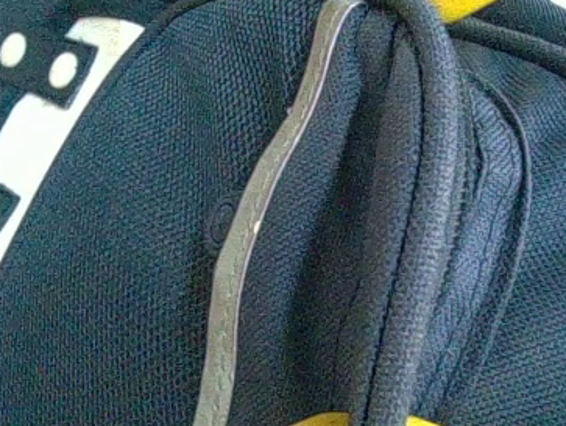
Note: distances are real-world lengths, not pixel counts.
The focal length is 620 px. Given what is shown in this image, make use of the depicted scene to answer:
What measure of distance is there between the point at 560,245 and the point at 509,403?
0.04 m

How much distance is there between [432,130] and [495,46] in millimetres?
87

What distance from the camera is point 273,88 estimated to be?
0.13m

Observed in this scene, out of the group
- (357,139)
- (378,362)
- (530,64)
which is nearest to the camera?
(378,362)

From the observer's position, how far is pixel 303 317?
11.7 centimetres

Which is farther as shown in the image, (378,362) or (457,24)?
(457,24)

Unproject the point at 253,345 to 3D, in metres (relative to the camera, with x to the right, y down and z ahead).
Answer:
(-0.006, 0.026, 0.122)

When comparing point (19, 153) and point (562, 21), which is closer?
point (562, 21)

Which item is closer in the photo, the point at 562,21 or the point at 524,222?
the point at 524,222

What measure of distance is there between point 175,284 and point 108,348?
0.079 ft

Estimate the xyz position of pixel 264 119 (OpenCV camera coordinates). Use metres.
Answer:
(-0.004, -0.020, 0.134)

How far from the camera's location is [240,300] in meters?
0.12

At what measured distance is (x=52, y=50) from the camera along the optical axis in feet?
0.81

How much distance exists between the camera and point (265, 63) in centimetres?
13.7

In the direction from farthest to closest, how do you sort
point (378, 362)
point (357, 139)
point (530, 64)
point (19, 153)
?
point (19, 153) > point (530, 64) > point (357, 139) > point (378, 362)

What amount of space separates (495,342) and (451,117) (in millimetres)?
57

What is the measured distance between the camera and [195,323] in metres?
0.14

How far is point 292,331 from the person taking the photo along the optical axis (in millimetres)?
118

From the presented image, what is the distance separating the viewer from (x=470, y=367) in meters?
0.12

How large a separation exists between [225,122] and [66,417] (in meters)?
0.08

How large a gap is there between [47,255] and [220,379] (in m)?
0.07

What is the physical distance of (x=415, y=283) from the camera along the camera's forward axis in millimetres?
79

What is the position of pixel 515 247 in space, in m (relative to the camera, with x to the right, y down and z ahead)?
(0.050, 0.007, 0.128)
